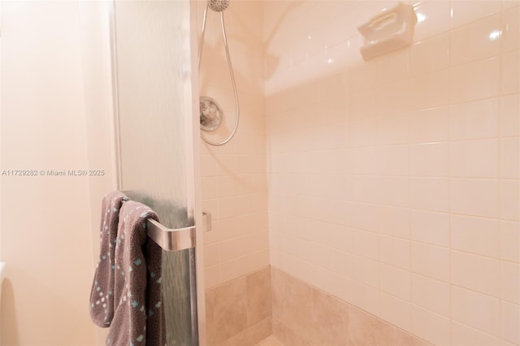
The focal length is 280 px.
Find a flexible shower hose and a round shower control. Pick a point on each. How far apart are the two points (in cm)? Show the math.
Flexible shower hose: at (231, 75), depth ≈ 137.1 cm
Round shower control: at (210, 114), depth ≈ 134.1 cm
Difference in the image plane ≈ 21.7 cm
Depth difference = 137.1 − 134.1 = 3.0 cm
Distance = √(difference in the image plane² + depth difference²) = √(21.7² + 3.0²) = 21.9 cm
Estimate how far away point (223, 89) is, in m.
1.398
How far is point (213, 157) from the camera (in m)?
1.359
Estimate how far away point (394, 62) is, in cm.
102.3
